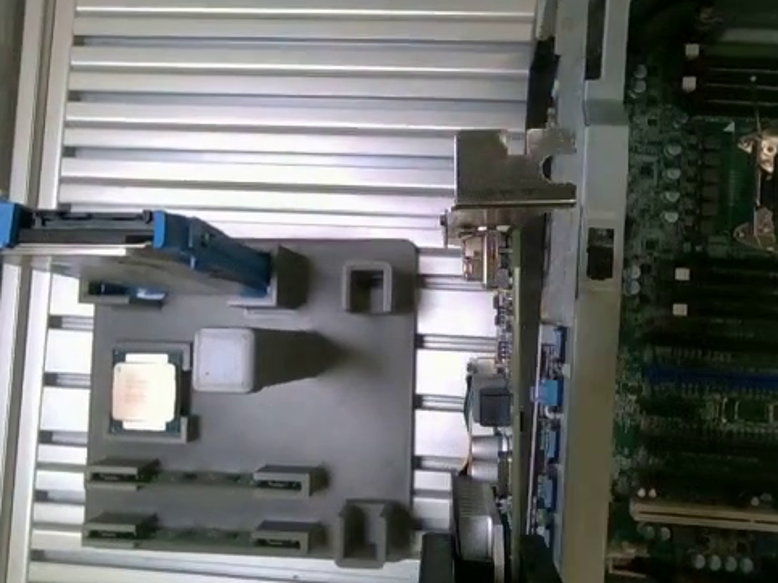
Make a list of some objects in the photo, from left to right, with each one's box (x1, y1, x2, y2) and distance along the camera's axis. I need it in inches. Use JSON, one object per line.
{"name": "grey plastic tray", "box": [84, 242, 417, 565], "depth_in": 15.8}
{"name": "CPU processor", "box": [110, 345, 190, 441], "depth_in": 15.6}
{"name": "white plastic cube", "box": [192, 327, 256, 395], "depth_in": 10.5}

